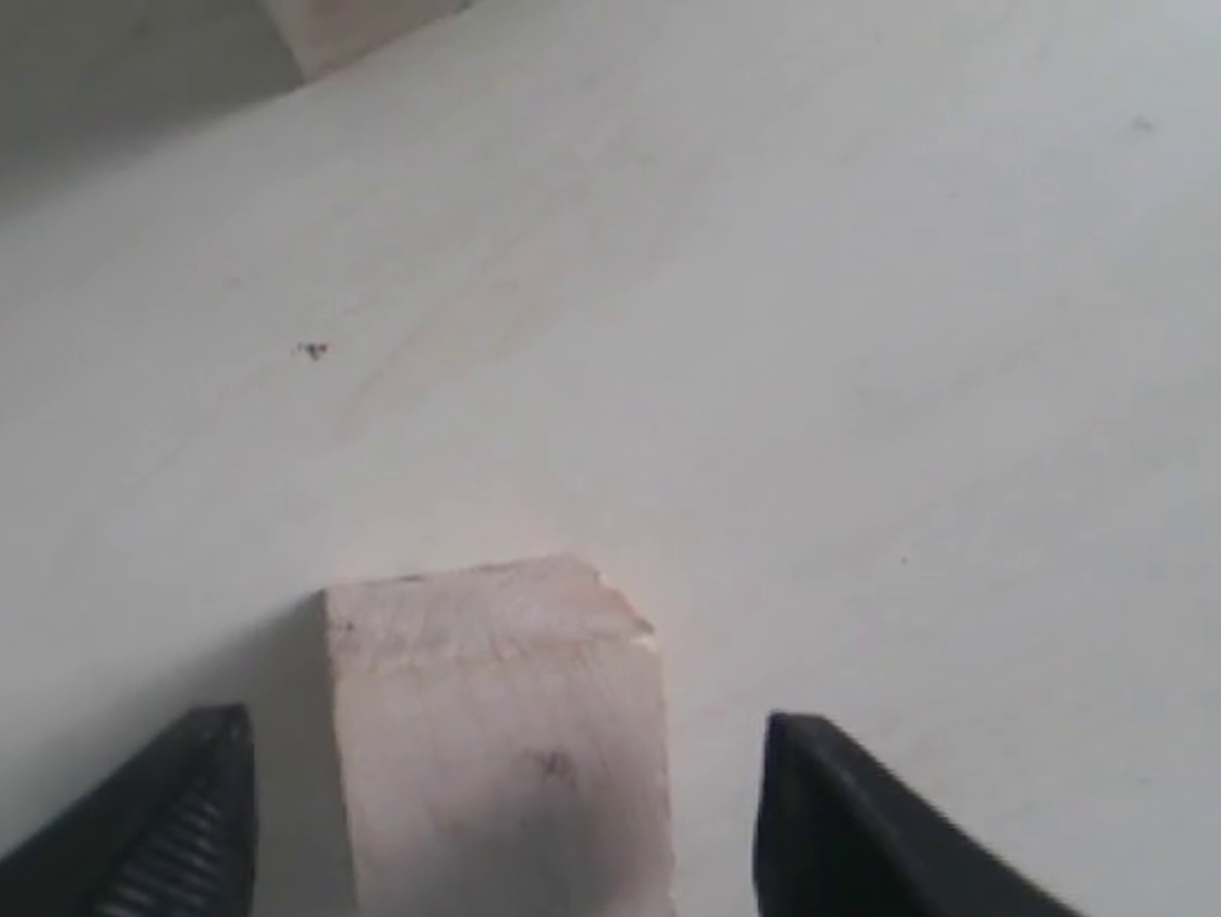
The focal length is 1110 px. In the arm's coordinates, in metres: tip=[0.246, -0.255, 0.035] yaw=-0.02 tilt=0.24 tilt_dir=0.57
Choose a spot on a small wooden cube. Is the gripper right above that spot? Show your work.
Small wooden cube: pixel (495, 691)
Going straight down, the gripper lands at: (502, 743)
Gap right in the picture ≈ 0.000 m
Gap up in the picture ≈ 0.007 m
Picture right, in the arm's axes = (cos(yaw), sin(yaw)) = (cos(-0.02), sin(-0.02)) = (1.000, -0.020)
Picture up, in the arm's axes = (-sin(yaw), cos(yaw)) = (0.020, 1.000)
Move = gap right * picture right + gap up * picture up = 0.000 * (1.000, -0.020) + 0.007 * (0.020, 1.000) = (0.000, 0.007) m
Target = tip + move = (0.246, -0.255) + (0.000, 0.007) = (0.246, -0.248) m
Length of the move = sqrt(0.000^2 + 0.007^2) = 0.007 m
Lined up (within 0.02 m)? 0.007 < 0.02, so yes
